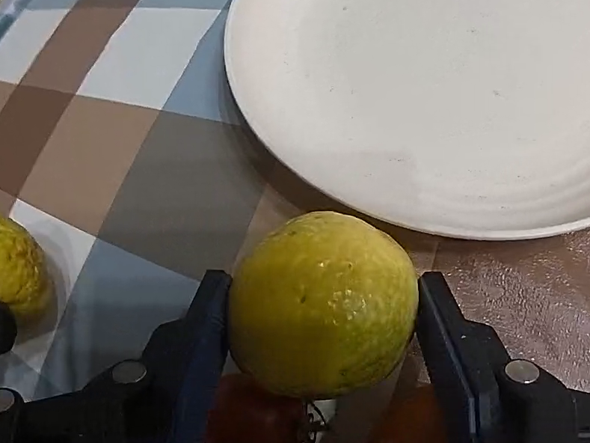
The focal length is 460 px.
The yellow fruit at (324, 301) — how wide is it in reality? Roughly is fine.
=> About 0.04 meters
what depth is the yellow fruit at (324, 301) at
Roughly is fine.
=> About 0.10 meters
